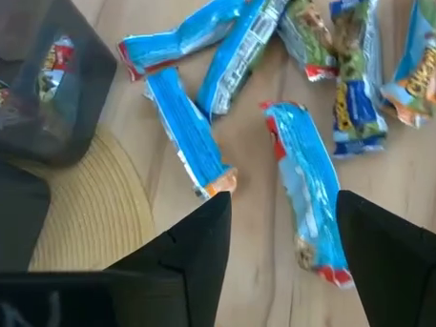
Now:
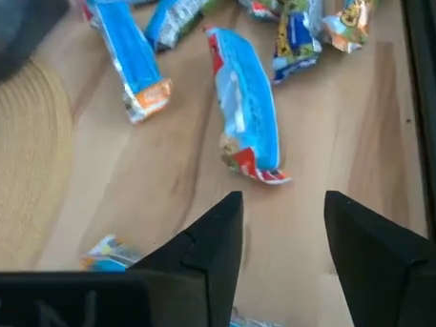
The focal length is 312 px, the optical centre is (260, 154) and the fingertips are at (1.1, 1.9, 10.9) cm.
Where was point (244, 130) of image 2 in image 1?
[318, 234]
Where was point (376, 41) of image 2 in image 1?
out of view
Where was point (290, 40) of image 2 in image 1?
[351, 115]
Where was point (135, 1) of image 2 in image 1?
[179, 56]
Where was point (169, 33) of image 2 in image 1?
[221, 103]
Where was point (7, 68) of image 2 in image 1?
[78, 148]
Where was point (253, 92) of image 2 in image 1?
[320, 189]
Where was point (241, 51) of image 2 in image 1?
[301, 130]
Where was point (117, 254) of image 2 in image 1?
out of view
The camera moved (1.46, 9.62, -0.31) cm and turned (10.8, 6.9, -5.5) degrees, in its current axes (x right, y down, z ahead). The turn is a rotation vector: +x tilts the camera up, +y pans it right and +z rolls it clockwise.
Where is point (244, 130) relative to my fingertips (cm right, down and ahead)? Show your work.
Match in image 1: (318, 234)
Lens distortion: small
Without the rotation = (318, 234) rotated by (-10.8, -6.9, 5.5) degrees = (271, 303)
Disparity in y = 303 - 130 = 173 px
Pixels from centre = 303 - 154 = 149 px
Depth = (focal length * move down - pixels from centre * move ahead) / disparity = (312 * 9.62 - 149 * (-0.31)) / 173 = (3001.44 - (-46.19)) / 173 = 3047.63 / 173 = 17.6 cm
Right of the camera = (x - centre x) * depth / focal length = (244 - 260) * 17.6 / 312 = -0.9 cm
Down from the camera = (y - centre y) * depth / focal length = (130 - 154) * 17.6 / 312 = -1.4 cm
Offset = (right, down, depth) - fingertips = (-0.9, -1.4, 17.6) - (1.1, 1.9, 10.9) = (-2.0, -3.3, 6.7) cm
Between the fingers? no
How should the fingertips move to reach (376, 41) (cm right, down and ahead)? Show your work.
Match in image 1: out of view, so can't triangulate
Depth by eye ~ 23.5 cm
Right of the camera = (x - centre x) * depth / focal length = (376 - 260) * 23.5 / 312 = 8.7 cm
Down from the camera = (y - centre y) * depth / focal length = (41 - 154) * 23.5 / 312 = -8.5 cm
Offset = (right, down, depth) - fingertips = (8.7, -8.5, 23.5) - (1.1, 1.9, 10.9) = (7.6, -10.4, 12.6) cm
Between the fingers? no
